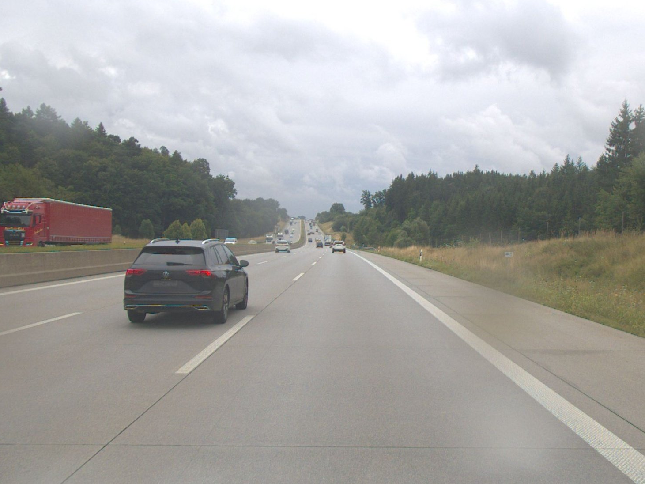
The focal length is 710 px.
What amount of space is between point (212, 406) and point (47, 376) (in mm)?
2413

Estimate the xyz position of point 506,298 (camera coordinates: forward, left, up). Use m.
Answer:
(18.97, -4.96, -1.45)

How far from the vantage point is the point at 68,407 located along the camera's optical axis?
6535 mm

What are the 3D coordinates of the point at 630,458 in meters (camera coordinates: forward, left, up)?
(4.99, -2.20, -1.48)

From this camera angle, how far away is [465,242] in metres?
57.6

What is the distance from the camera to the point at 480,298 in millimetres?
19156

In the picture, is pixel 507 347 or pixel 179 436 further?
pixel 507 347

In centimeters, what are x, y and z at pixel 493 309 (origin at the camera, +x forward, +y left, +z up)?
(1603, -388, -147)

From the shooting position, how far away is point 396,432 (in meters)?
5.71

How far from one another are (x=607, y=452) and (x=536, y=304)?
41.3 ft

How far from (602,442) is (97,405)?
439 cm

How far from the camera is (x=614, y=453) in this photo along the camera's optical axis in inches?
200

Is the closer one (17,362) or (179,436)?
(179,436)

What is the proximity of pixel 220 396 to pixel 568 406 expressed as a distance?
10.9 ft

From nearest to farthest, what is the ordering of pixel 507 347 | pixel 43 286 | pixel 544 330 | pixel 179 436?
pixel 179 436
pixel 507 347
pixel 544 330
pixel 43 286

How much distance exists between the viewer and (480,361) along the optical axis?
9.14 meters

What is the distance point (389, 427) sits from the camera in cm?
587

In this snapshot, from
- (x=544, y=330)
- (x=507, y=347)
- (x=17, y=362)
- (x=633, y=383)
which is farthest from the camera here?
(x=544, y=330)

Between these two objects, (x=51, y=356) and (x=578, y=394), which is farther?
(x=51, y=356)

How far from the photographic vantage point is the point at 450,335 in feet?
38.0

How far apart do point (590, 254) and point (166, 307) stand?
2568cm

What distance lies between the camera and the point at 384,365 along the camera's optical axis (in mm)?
8759

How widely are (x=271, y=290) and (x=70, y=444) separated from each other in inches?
633
